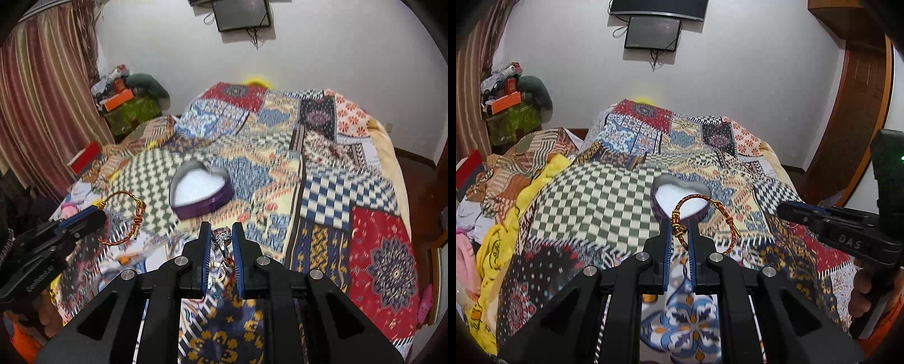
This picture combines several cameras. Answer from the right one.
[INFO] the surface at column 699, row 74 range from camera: 120.2 cm
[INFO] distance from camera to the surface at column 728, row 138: 71.8 cm
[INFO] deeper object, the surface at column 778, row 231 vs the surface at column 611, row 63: The surface at column 611, row 63
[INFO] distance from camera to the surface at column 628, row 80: 116.9 cm
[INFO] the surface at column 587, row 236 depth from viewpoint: 19.7 cm
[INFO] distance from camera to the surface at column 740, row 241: 21.9 cm
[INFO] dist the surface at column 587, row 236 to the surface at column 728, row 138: 67.1 cm
